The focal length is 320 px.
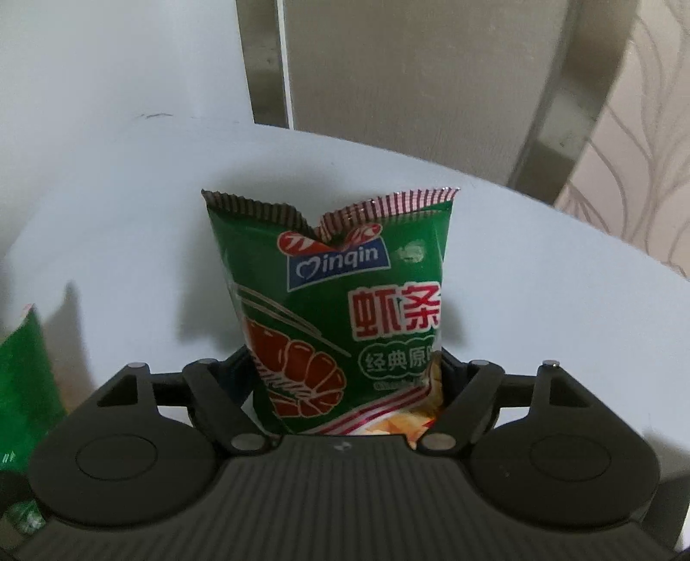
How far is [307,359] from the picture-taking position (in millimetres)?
91

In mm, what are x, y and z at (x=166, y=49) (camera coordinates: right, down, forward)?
(-270, -333, 357)

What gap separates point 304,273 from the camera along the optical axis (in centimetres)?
9.0

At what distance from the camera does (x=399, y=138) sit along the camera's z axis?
0.335 metres

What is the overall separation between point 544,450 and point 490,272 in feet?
0.574

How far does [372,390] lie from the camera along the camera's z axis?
9.1 cm

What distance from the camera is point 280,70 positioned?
318 millimetres

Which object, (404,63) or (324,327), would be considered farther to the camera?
(404,63)

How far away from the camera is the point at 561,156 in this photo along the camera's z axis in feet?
0.828

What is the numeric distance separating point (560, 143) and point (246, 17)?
0.360m

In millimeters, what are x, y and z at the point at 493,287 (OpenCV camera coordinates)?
(103, 15, 201)

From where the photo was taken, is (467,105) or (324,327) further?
(467,105)

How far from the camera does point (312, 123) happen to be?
14.51 inches

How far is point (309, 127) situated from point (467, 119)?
0.628 feet

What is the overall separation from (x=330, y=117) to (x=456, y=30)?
18.1 centimetres

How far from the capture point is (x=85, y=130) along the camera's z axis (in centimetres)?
31.7

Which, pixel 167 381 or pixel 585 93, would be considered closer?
pixel 167 381
